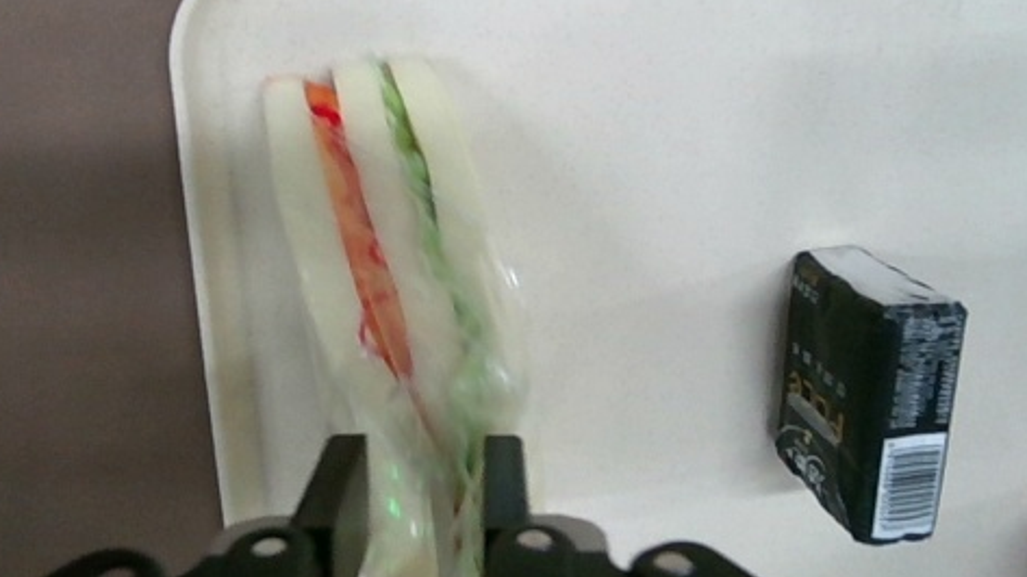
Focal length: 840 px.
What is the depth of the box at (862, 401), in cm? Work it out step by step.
True size ≈ 7.9 cm
Edges: (844, 528), (883, 262)
Apparent size = √((883 − 844)² + (528 − 262)²) = 269 px
Depth = focal length × true size ÷ apparent size = 840 × 7.9 ÷ 269 = 24.7 cm
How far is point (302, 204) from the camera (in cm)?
20.0
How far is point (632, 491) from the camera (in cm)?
28.7
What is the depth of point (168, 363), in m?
0.257
